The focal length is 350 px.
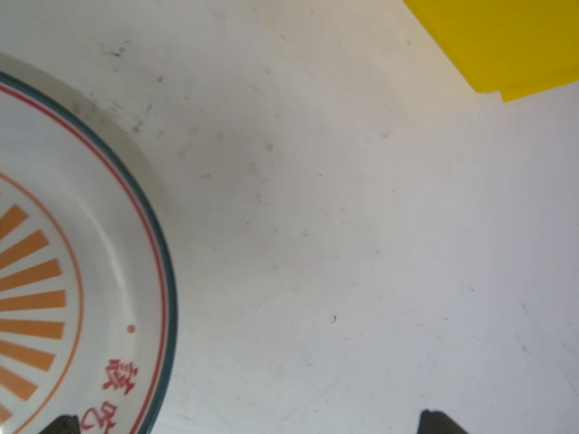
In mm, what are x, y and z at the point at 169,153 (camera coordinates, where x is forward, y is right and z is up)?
(160, -57, 28)

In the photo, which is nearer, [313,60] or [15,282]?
[15,282]

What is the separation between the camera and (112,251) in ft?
0.464

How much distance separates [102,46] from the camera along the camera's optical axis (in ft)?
0.484

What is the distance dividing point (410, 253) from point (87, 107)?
197 mm

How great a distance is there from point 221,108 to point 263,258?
7.4 centimetres

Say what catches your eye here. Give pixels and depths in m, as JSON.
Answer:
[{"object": "orange sunburst", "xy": [29, 299], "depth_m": 0.125}]

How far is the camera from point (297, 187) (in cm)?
19.3

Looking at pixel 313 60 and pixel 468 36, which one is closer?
pixel 313 60

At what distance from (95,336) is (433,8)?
25.1 centimetres

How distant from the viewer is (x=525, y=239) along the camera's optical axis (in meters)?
0.292

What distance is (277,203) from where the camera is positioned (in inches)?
7.35

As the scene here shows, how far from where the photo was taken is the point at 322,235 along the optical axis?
200 millimetres

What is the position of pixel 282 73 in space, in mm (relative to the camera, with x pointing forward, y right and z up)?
(192, -5, 72)

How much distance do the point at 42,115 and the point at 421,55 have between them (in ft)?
0.734

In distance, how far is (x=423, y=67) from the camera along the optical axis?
9.65 inches

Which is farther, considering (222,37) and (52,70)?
(222,37)

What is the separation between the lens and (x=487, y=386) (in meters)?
0.264
